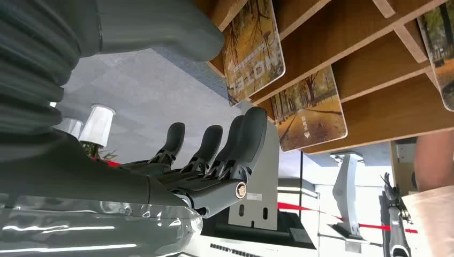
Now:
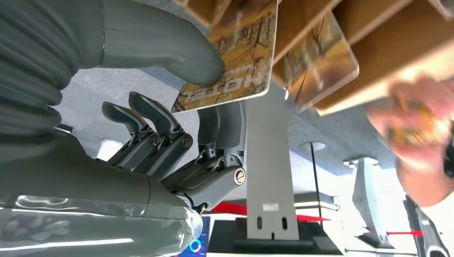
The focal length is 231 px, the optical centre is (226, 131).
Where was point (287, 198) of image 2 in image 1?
[270, 191]
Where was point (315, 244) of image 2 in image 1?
[291, 236]
